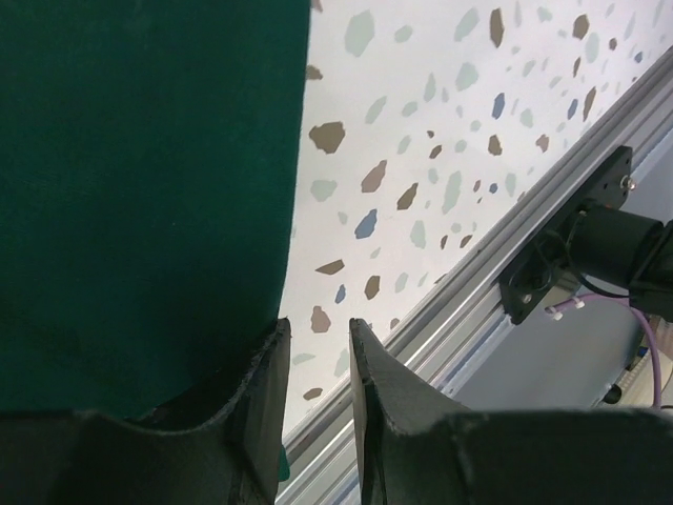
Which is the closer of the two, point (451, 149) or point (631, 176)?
point (451, 149)

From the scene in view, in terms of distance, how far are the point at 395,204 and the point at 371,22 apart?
0.308 feet

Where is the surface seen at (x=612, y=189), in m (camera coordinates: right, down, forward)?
(0.265, -0.065, 0.400)

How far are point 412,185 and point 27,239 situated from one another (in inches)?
7.20

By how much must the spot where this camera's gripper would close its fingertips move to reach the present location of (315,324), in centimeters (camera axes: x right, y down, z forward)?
(-0.7, 1.4, 8.4)

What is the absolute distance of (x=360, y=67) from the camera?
0.619 feet

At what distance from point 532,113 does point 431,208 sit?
110 millimetres

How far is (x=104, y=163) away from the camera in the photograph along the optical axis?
123 mm

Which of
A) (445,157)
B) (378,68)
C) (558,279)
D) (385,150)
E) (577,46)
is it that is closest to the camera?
(378,68)

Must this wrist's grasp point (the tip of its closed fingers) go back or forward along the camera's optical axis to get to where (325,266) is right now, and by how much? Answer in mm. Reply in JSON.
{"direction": "forward", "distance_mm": 72}

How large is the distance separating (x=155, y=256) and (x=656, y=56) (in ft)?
1.539

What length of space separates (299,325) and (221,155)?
0.374ft

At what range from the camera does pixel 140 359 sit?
145 millimetres

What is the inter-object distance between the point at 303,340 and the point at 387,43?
158 millimetres

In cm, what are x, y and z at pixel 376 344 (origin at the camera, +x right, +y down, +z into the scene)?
(0.9, 2.5, 11.6)

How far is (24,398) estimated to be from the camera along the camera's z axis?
131 mm

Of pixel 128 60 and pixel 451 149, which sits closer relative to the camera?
pixel 128 60

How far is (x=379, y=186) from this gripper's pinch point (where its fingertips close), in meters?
0.101

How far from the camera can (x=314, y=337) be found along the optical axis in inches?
9.28

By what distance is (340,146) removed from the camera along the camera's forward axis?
19.8 centimetres

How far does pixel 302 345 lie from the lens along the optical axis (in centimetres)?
23.2

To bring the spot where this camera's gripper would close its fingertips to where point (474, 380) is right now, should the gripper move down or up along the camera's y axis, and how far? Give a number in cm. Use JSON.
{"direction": "down", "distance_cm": 9.2}

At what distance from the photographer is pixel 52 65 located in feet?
0.359

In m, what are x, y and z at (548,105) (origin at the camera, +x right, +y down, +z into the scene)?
(0.150, -0.110, 0.297)

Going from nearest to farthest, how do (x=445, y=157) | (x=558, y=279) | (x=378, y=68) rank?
1. (x=378, y=68)
2. (x=445, y=157)
3. (x=558, y=279)

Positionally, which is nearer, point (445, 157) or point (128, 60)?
point (128, 60)

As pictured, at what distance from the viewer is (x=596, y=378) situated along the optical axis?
2.174ft
